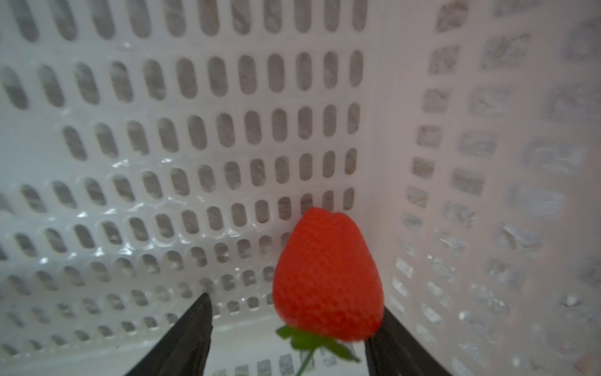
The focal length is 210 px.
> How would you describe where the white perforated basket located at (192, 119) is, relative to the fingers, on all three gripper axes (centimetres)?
Left: 3.5 cm, up: 7.4 cm, forward: 1.5 cm.
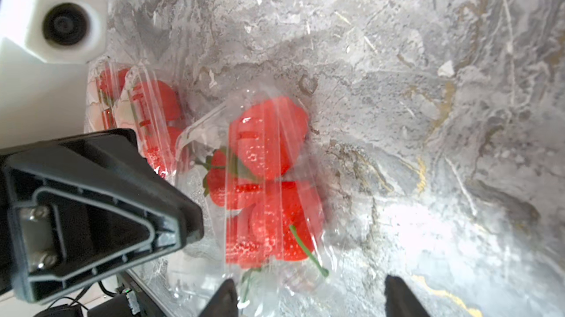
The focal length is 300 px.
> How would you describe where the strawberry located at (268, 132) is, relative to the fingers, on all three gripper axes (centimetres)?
Left: 2.6 cm, up: 1.6 cm, forward: 7.5 cm.
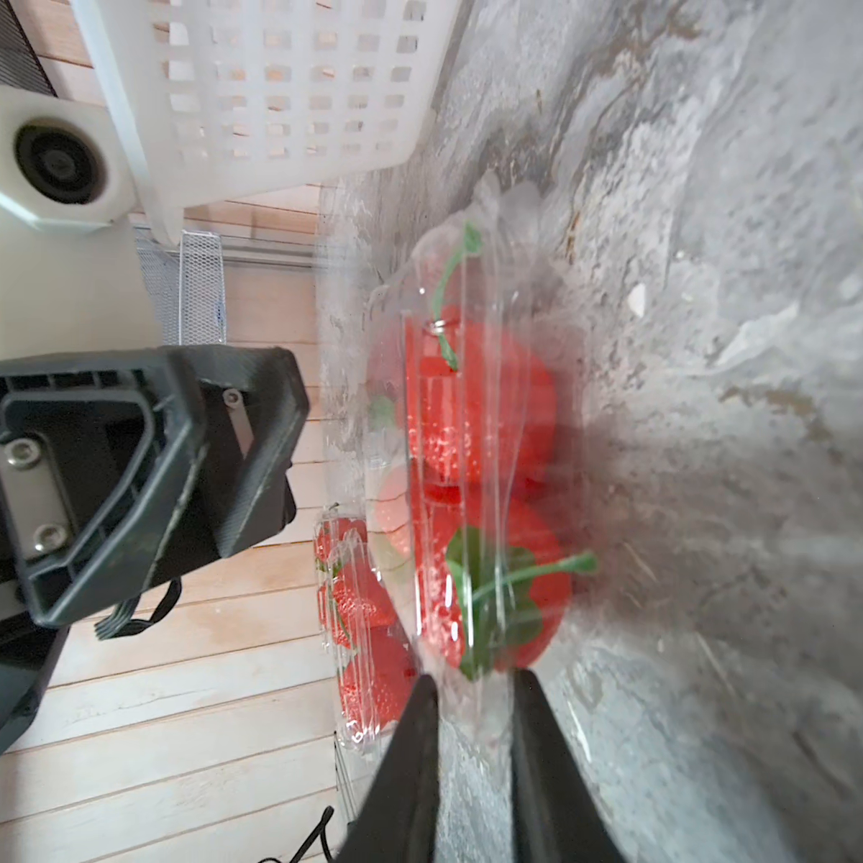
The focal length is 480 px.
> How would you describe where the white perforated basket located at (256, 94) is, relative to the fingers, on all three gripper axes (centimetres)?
Left: 7.5 cm, up: 10.8 cm, forward: 12.3 cm.
